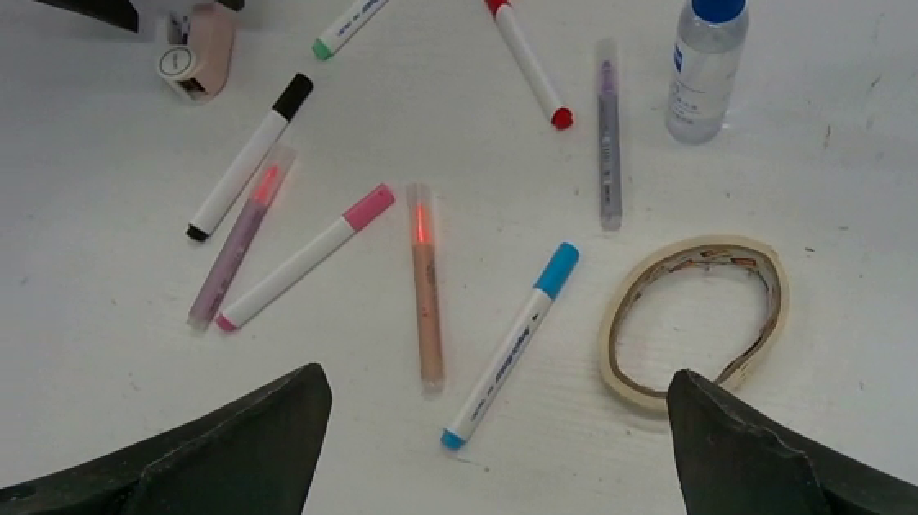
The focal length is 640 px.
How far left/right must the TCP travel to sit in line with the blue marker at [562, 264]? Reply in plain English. It's 1.0 inches right.
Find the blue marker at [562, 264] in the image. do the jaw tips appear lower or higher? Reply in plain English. The jaw tips are lower in the image.
